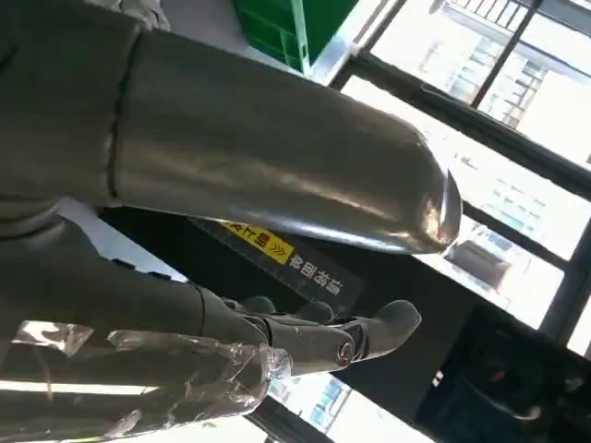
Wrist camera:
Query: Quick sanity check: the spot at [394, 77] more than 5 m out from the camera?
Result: No.
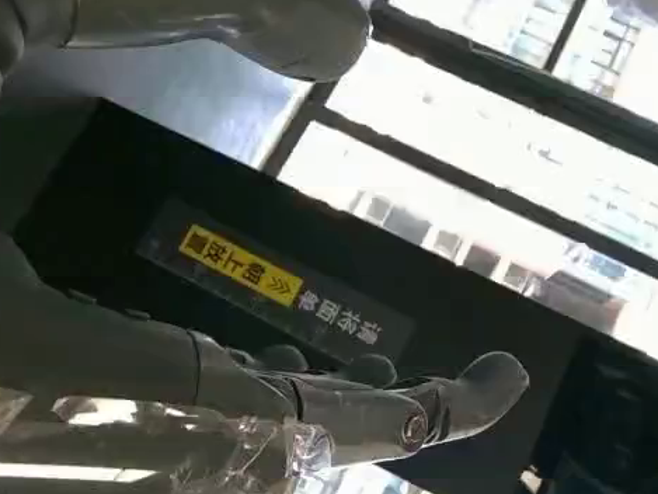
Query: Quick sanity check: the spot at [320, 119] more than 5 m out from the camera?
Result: No.
